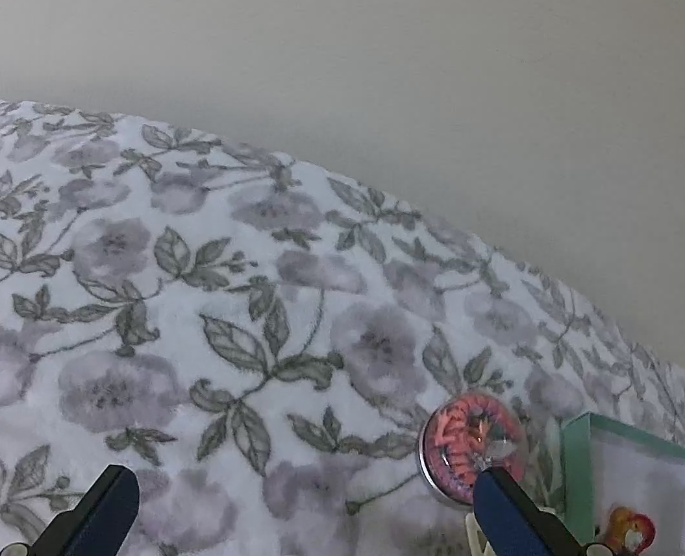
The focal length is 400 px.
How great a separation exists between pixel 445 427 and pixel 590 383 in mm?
203

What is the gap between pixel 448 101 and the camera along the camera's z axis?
34.6 centimetres

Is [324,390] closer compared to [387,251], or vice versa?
[324,390]

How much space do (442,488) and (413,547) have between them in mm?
38

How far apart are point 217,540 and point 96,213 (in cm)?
26.5

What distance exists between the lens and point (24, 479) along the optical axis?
0.141m

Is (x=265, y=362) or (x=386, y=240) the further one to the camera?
(x=386, y=240)

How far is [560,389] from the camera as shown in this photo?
0.292 meters

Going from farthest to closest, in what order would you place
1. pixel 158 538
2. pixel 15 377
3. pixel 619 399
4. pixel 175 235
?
pixel 619 399 > pixel 175 235 > pixel 15 377 > pixel 158 538

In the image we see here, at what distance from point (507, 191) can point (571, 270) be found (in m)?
0.122

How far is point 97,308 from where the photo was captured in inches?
8.91

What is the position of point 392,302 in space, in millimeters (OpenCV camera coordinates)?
(38, 18, 303)

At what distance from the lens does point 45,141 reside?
1.109 ft

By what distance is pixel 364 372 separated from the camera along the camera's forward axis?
252 mm

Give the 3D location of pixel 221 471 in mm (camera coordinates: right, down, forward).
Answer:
(-63, 100, 184)

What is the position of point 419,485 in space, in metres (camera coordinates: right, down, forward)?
(0.048, 0.120, 0.210)

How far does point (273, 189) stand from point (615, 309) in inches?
16.47

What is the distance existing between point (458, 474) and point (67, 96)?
1.943 feet

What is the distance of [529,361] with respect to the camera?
0.302 metres

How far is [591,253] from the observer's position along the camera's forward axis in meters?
0.387

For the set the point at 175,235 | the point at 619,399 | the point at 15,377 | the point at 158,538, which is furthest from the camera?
the point at 619,399

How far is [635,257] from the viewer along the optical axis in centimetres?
37.1

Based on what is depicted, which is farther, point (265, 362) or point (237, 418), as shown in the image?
point (265, 362)
